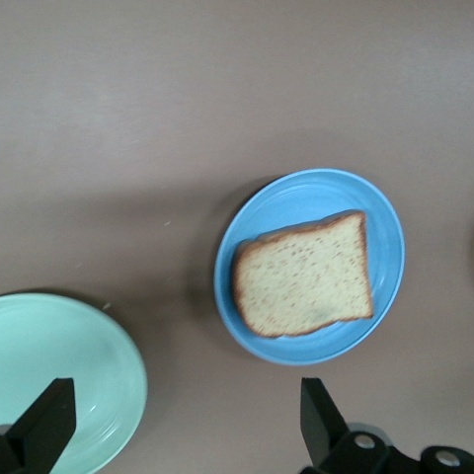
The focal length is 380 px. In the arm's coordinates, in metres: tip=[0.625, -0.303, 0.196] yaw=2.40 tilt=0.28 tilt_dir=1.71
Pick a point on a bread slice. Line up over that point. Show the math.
Bread slice: pixel (301, 280)
Spot straight below the gripper: (155, 253)
Gap right in the image ≈ 0.137 m
Gap up in the image ≈ -0.032 m
Image right, in the arm's axes = (cos(yaw), sin(yaw)) = (cos(2.40), sin(2.40)) = (-0.737, 0.675)
Image up, in the arm's axes = (-sin(yaw), cos(yaw)) = (-0.675, -0.737)
Move = gap right * image right + gap up * image up = 0.137 * (-0.737, 0.675) + (-0.032) * (-0.675, -0.737) = (-0.079, 0.116) m
New position = tip + move = (0.625, -0.303) + (-0.079, 0.116) = (0.546, -0.187) m
Length of the move = sqrt((-0.079)^2 + 0.116^2) = 0.140 m
Already lined up (within 0.02 m)? 0.140 >= 0.02, so no
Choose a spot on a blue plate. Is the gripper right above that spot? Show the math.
Blue plate: pixel (310, 195)
Spot straight below the gripper: (155, 253)
Gap right in the image ≈ 0.150 m
Gap up in the image ≈ 0.048 m
Image right, in the arm's axes = (cos(yaw), sin(yaw)) = (cos(2.40), sin(2.40)) = (-0.737, 0.675)
Image up, in the arm's axes = (-sin(yaw), cos(yaw)) = (-0.675, -0.737)
Move = gap right * image right + gap up * image up = 0.150 * (-0.737, 0.675) + 0.048 * (-0.675, -0.737) = (-0.143, 0.066) m
New position = tip + move = (0.625, -0.303) + (-0.143, 0.066) = (0.482, -0.237) m
Length of the move = sqrt((-0.143)^2 + 0.066^2) = 0.157 m
Lined up (within 0.02 m)? 0.157 >= 0.02, so no
